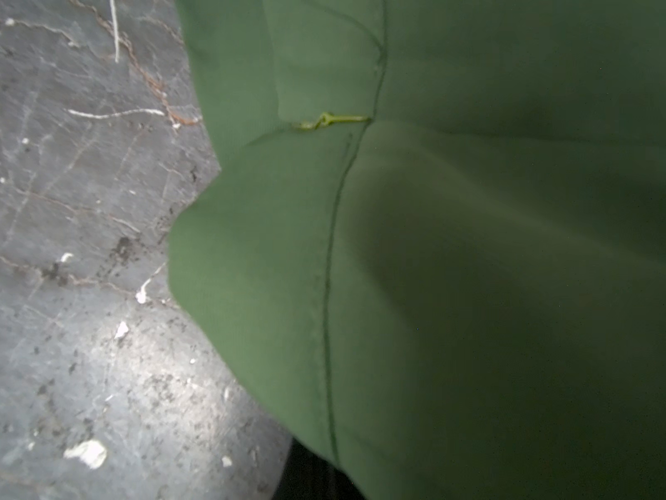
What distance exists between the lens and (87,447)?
90 millimetres

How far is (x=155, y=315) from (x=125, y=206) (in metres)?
0.037

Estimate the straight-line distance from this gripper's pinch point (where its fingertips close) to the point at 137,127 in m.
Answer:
0.114

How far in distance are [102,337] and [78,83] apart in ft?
0.274

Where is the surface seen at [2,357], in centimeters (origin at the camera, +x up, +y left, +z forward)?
(-3.3, 11.0, 8.9)

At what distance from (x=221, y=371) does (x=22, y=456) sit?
68mm

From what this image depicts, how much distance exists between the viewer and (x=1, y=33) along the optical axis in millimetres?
95

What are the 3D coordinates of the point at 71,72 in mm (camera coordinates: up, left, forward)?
(59, 93, 96)

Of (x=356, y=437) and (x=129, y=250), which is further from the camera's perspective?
(x=129, y=250)

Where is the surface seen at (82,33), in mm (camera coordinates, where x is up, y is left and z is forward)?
(72, 90, 97)

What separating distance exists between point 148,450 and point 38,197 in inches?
3.50

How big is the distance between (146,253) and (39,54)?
77 mm

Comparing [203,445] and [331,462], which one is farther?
[203,445]

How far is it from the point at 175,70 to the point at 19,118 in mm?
56

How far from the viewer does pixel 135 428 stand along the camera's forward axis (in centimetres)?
9.2

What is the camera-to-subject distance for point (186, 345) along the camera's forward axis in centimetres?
9.5

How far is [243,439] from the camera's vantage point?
95 millimetres

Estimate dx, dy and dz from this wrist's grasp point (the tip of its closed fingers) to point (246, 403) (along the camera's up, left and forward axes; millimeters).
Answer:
(1, 27, 0)

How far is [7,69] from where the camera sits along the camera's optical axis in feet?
0.309

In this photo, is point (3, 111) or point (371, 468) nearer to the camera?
point (371, 468)

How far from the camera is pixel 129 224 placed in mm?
95

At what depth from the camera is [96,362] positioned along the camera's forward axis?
92mm

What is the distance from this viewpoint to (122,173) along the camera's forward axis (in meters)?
0.096
